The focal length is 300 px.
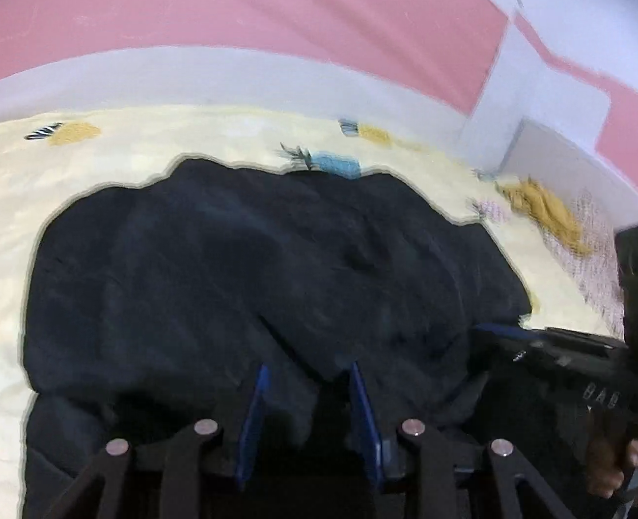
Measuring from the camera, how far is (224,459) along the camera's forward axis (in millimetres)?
58

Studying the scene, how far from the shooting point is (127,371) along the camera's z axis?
0.348 feet

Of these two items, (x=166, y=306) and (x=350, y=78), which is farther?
(x=350, y=78)

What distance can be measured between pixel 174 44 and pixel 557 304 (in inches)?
37.30

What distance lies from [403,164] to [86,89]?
785 millimetres

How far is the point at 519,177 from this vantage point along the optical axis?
0.997 m

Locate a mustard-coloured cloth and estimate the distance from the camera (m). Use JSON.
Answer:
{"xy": [547, 209], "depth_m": 0.767}

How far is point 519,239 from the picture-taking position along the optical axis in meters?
0.669

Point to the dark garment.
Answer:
(271, 267)

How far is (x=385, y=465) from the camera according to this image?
59 millimetres

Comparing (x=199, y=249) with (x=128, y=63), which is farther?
(x=128, y=63)

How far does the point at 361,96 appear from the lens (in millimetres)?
737

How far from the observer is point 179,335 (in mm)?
126

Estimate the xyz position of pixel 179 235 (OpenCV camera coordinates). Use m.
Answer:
(-0.079, -0.015, 0.160)

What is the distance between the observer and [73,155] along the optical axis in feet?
1.161

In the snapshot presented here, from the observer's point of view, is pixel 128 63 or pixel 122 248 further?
pixel 128 63

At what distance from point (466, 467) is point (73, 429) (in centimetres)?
14.8

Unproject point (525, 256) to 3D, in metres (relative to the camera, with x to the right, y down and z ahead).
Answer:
(0.479, -0.018, 0.582)

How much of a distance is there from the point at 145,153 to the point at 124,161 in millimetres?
41
